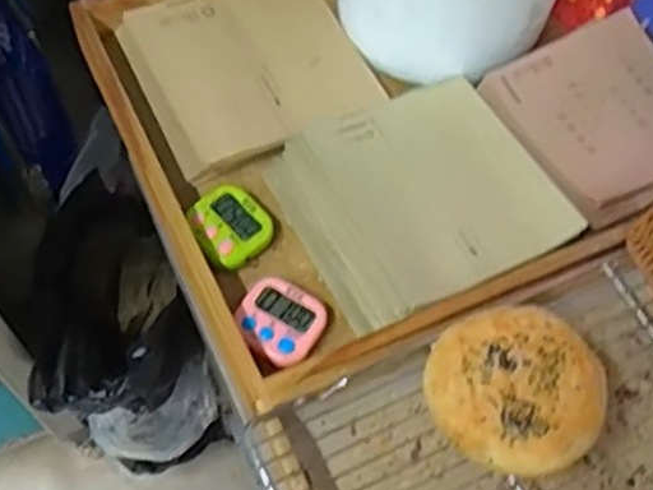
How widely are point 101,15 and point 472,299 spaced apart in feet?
1.338

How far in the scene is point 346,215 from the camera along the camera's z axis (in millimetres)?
641

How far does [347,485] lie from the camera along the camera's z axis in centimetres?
51.7

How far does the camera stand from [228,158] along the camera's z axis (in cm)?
65.6

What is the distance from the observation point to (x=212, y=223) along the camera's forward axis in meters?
0.633

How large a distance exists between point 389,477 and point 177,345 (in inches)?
18.60

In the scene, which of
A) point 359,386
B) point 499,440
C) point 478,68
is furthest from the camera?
point 478,68

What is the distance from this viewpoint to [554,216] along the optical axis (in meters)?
0.628

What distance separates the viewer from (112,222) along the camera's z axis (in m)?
1.159

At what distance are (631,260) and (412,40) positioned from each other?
0.822 ft

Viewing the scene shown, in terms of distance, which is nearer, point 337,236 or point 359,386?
point 359,386

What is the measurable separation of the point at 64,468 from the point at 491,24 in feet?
3.376

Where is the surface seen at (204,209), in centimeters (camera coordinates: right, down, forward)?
(-9.9, -2.8, 63.6)

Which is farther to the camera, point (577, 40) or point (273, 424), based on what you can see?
point (577, 40)

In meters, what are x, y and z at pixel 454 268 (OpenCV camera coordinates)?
(0.096, 0.019, 0.605)

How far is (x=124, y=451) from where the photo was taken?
3.717ft

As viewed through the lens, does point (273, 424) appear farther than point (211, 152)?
No

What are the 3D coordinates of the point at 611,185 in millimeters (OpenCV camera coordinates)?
(224, -45, 645)

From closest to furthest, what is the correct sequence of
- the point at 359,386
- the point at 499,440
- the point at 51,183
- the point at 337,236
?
the point at 499,440
the point at 359,386
the point at 337,236
the point at 51,183

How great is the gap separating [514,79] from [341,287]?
0.235 meters

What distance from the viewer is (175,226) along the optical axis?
25.33 inches

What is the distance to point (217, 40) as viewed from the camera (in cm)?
70.8

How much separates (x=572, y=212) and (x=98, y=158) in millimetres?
1035
